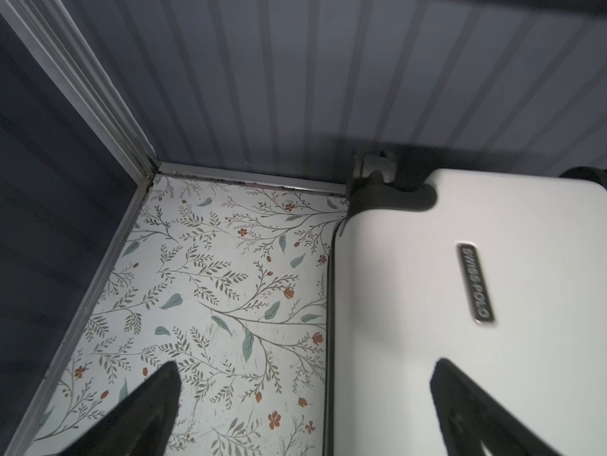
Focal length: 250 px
Am I right that the point at <176, 186> is closer to the camera than the shell at <493, 315>, or not? -> no
Determine the distance from the back wall at <296, 79> to the shell at <493, 315>. Roughly is fine. -> 332 mm
Which one's further back, the point at <317, 209> or the back wall at <296, 79>? -> the point at <317, 209>
Pick the farther one: the point at <271, 371> or the point at <164, 258>. -> the point at <164, 258>
Does the gap between the lens and the point at <556, 141> exceed 200 mm? -> yes
From the viewpoint of this shot, is the point at <279, 42> under 440 mm away? -> yes
